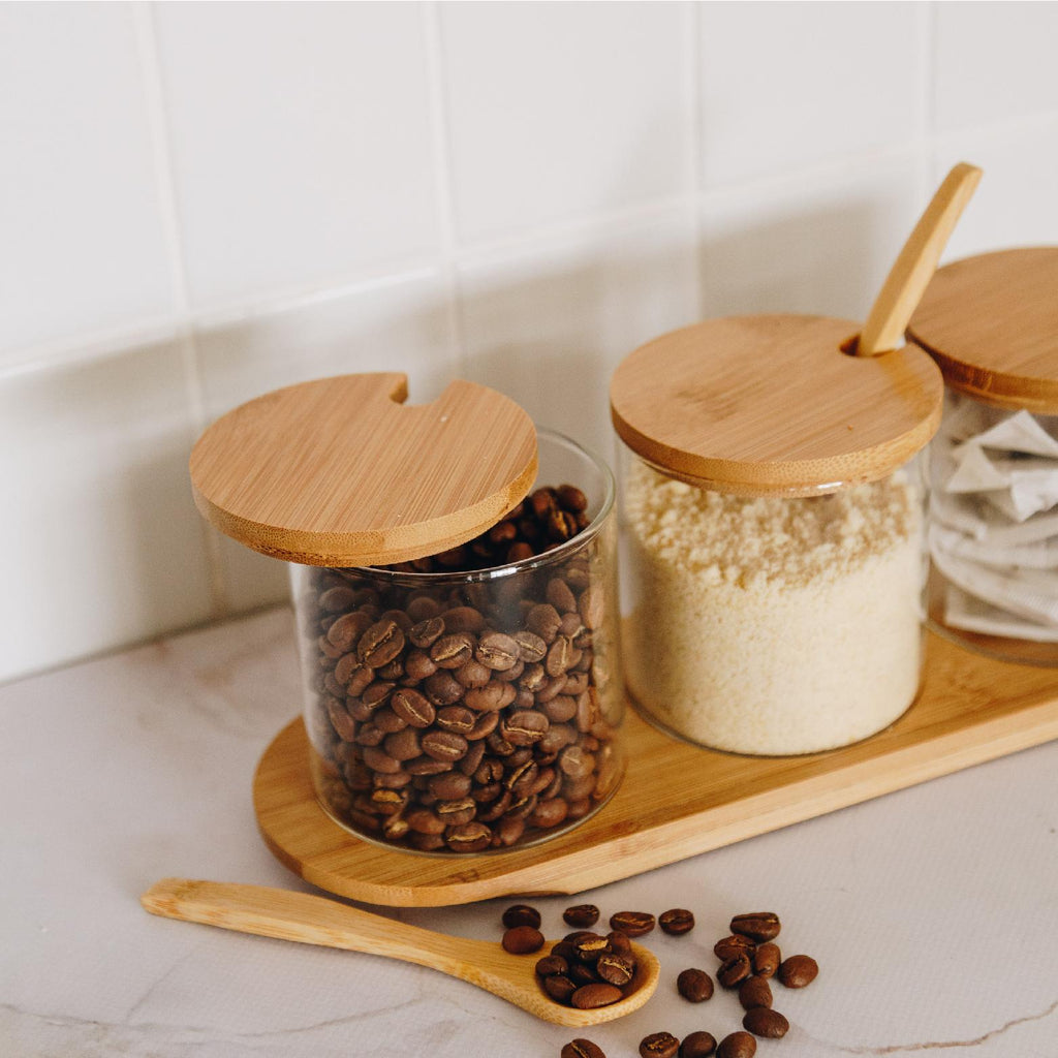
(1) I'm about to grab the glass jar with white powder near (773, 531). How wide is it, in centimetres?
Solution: About 8.2 cm, judging by the image.
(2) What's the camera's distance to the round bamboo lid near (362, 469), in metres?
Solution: Its depth is about 0.510 m.
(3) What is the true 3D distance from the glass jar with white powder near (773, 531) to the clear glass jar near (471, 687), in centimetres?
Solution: My estimate is 9.5 cm.
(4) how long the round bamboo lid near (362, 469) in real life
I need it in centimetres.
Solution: Estimated 8.6 cm.
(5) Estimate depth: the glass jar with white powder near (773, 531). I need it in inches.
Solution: Estimated at 21.4 in.
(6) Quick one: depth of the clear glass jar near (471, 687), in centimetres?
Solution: Roughly 51.2 cm.
